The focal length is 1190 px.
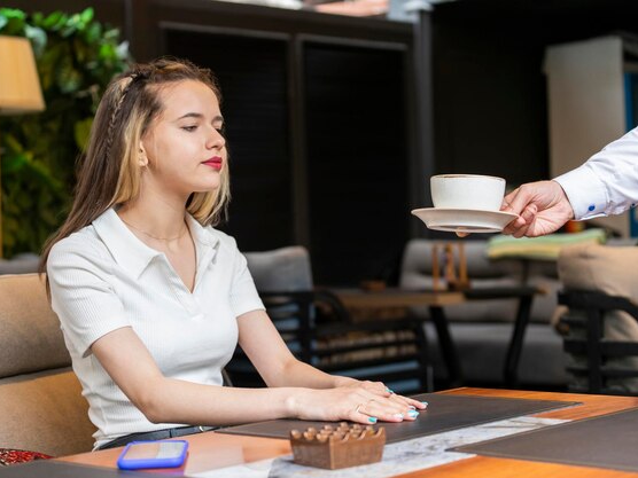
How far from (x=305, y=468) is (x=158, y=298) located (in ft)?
2.96

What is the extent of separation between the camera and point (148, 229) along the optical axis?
2470 mm

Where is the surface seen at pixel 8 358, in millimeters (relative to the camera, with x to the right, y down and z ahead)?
(-673, 259, 2576)

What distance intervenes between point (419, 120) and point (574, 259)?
524cm

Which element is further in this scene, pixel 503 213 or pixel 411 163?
pixel 411 163

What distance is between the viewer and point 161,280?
2367 mm

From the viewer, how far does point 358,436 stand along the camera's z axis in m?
1.51

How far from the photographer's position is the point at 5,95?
5693 millimetres

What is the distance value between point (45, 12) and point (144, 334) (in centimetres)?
467

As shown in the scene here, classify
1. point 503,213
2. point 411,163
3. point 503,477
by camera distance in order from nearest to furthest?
1. point 503,477
2. point 503,213
3. point 411,163

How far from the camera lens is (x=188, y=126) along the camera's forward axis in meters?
2.47

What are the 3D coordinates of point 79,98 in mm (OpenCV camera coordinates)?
(-1366, -806, 6788)

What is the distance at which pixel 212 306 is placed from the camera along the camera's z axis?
2425 millimetres

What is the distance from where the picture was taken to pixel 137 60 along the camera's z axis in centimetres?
719

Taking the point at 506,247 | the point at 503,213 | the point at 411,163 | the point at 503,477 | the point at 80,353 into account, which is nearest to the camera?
the point at 503,477

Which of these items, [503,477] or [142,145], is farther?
[142,145]

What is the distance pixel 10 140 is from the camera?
21.2 ft

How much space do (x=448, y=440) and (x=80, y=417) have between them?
123 centimetres

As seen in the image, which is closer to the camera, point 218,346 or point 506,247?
point 218,346

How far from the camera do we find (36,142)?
6649mm

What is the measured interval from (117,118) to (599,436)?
50.8 inches

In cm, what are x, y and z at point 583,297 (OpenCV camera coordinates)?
(87, 19, 393)

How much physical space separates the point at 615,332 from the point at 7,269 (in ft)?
7.07
